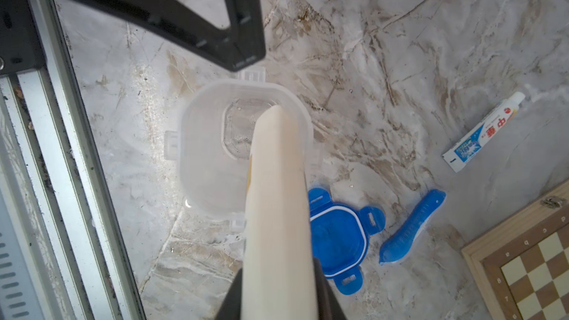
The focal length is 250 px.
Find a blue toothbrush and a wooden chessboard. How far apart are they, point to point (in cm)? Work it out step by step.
Blue toothbrush: at (394, 249), depth: about 29.3 cm
Wooden chessboard: at (563, 249), depth: about 29.3 cm
Difference in the image plane: about 19.8 cm
Depth difference = 29.3 - 29.3 = 0.0 cm
Distance = sqrt(difference in the image plane^2 + depth difference^2) = sqrt(19.8^2 + 0.0^2) = 19.8 cm
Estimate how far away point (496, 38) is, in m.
0.290
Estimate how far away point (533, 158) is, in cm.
31.1
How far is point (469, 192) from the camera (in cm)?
30.9
